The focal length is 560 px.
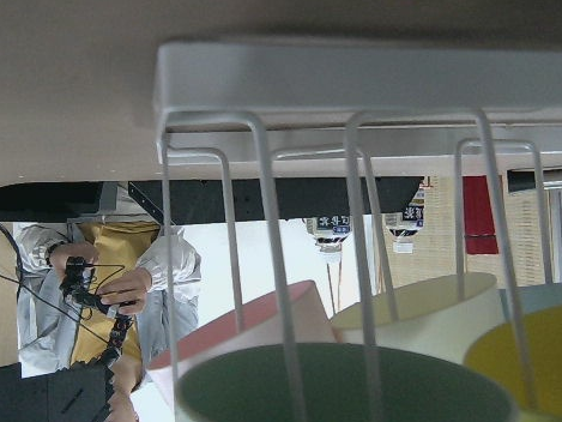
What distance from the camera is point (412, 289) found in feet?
0.905

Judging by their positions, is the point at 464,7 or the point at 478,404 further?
the point at 478,404

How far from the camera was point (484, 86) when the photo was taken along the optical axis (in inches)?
5.29

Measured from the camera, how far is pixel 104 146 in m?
0.284

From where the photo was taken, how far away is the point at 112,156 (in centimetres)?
32.8

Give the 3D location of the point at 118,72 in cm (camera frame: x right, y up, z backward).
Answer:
(-4.2, 3.6, -14.3)

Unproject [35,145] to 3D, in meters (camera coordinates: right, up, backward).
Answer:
(-0.117, 0.031, -0.265)

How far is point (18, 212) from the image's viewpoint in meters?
0.537

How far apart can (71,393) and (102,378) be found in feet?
0.209

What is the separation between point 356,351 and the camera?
164 mm

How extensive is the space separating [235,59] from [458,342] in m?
0.147

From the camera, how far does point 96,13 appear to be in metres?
0.102

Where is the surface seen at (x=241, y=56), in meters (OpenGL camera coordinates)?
(-0.009, 0.034, -0.121)

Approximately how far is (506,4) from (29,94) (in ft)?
0.426

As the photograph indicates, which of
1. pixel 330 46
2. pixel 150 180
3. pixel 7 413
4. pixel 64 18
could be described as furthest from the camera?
pixel 7 413

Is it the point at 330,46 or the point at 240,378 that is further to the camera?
the point at 240,378

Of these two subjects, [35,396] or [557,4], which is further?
[35,396]

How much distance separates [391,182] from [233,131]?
19.88 inches

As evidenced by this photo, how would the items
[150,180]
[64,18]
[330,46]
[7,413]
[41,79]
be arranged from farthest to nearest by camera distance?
1. [7,413]
2. [150,180]
3. [41,79]
4. [330,46]
5. [64,18]

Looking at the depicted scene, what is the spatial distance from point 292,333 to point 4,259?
1.030 metres

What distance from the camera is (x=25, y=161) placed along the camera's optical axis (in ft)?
1.085

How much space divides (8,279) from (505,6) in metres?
1.090

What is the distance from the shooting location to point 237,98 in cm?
12.1
